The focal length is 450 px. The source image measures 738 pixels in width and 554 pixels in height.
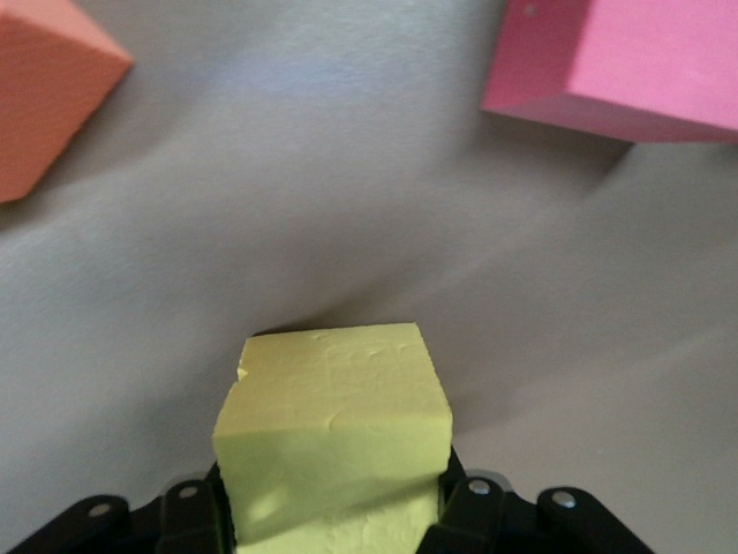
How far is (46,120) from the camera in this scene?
0.12m

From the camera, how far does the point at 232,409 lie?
117 mm

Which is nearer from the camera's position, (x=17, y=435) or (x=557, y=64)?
(x=557, y=64)

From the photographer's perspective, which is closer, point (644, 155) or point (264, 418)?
point (264, 418)

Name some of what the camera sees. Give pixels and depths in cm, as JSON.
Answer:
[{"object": "yellow block", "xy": [334, 421], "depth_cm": 10.9}]

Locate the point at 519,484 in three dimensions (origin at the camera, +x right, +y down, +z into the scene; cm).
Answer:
(6.6, 9.2, 19.9)

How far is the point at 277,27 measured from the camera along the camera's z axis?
0.444 feet

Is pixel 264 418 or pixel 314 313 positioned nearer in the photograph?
pixel 264 418

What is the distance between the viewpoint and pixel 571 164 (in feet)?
0.51

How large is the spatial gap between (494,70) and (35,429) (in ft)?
0.69

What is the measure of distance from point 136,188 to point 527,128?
0.434 feet

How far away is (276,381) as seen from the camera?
12.9cm

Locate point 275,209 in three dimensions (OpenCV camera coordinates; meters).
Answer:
(-0.033, -0.024, 0.152)

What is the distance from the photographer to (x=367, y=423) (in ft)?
0.36

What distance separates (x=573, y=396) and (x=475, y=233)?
0.09 metres

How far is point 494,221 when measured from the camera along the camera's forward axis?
0.525ft

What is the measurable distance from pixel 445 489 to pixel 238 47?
14.2cm

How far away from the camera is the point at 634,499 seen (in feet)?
0.68
